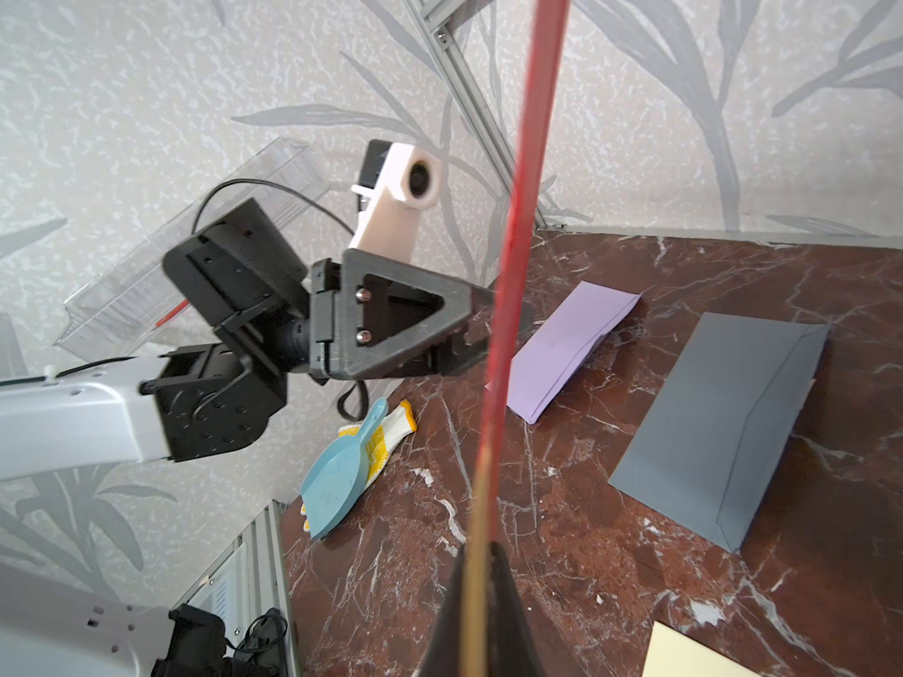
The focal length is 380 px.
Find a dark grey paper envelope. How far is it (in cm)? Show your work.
Pixel: (699, 461)
Endpoints: (671, 518), (780, 321)
Apparent size = √((780 - 671)² + (518 - 321)²) = 225 px
Physical size ≈ 21.8 cm
Depth = focal length × physical size / apparent size = 380 × 21.8 / 225 = 36.8 cm
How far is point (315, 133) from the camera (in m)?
0.598
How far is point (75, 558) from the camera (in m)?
0.569
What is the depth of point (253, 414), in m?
0.266
